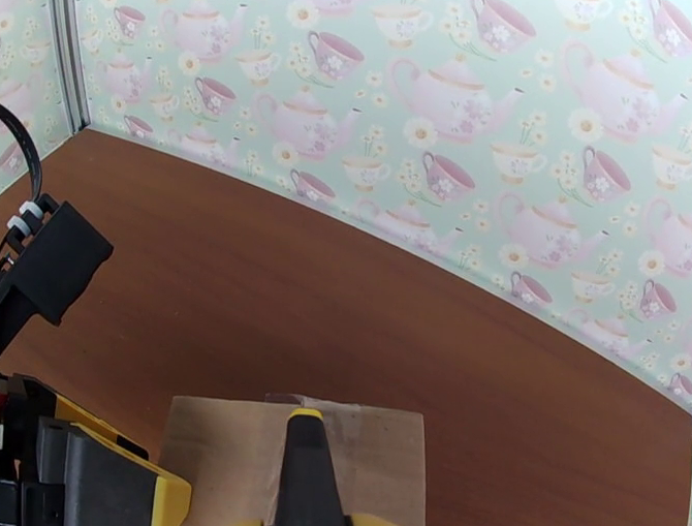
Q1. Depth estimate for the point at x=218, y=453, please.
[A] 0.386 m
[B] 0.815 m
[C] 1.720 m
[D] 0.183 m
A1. D

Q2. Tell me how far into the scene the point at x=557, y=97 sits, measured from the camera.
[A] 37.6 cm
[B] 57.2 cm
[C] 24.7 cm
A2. A

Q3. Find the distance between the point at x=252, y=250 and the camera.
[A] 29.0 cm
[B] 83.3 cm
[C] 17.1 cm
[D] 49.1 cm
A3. D

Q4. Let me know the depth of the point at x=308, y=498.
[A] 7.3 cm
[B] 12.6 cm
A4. A

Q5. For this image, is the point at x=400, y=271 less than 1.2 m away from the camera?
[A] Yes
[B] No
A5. A

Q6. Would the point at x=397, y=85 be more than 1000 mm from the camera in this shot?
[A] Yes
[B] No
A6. B

